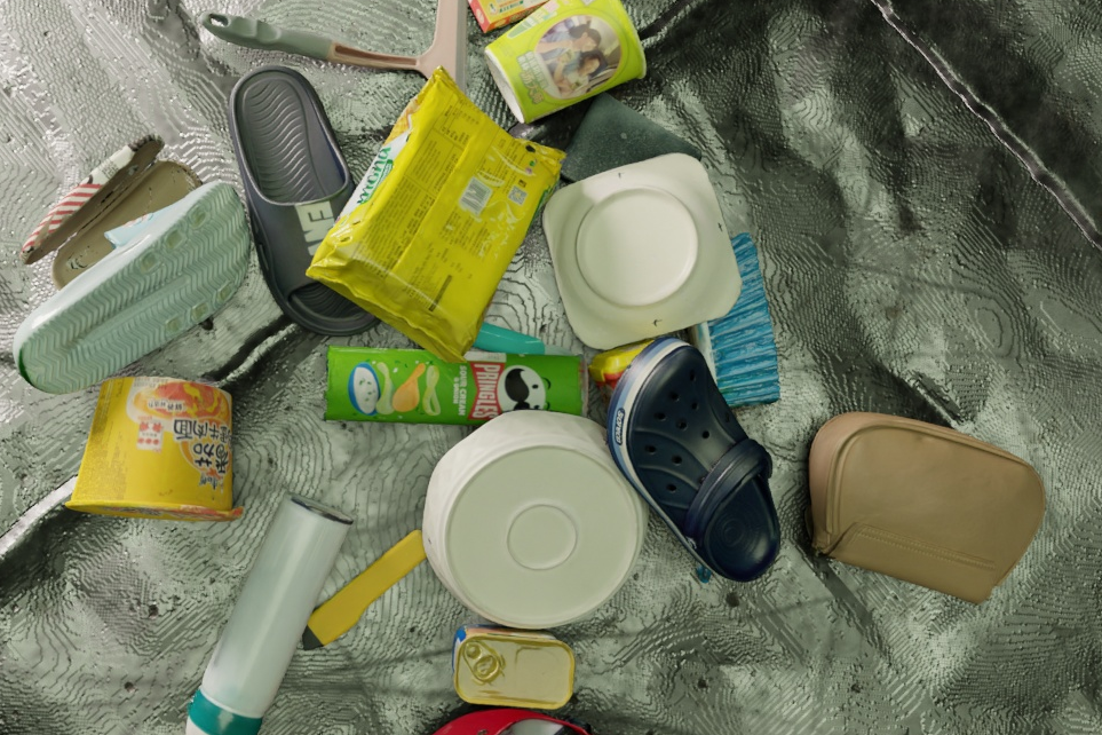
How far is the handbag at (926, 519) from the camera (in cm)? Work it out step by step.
Edge pixels: (808, 453), (1041, 524)
Real span across the view ≈ 22.4 cm
Span in the image = sqrt((1041 - 808)^2 + (524 - 453)^2) = 244 px
Focal length ≈ 1050 px
Depth = focal length * real span / span in the image = 1050 * 22.4 / 244 = 96.4 cm
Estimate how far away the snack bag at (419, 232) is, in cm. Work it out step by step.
Edge pixels: (498, 125), (378, 319)
Real span across the view ≈ 20.0 cm
Span in the image = sqrt((498 - 378)^2 + (319 - 125)^2) = 228 px
Depth = focal length * real span / span in the image = 1050 * 20.0 / 228 = 92.1 cm
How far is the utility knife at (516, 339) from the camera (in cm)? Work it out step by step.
Edge pixels: (479, 332), (573, 355)
Real span across the view ≈ 9.0 cm
Span in the image = sqrt((573 - 479)^2 + (355 - 332)^2) = 97 px
Depth = focal length * real span / span in the image = 1050 * 9.0 / 97 = 97.4 cm
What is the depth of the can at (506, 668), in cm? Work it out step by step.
Edge pixels: (452, 662), (575, 672)
Real span across the view ≈ 10.9 cm
Span in the image = sqrt((575 - 452)^2 + (672 - 662)^2) = 123 px
Depth = focal length * real span / span in the image = 1050 * 10.9 / 123 = 93.0 cm
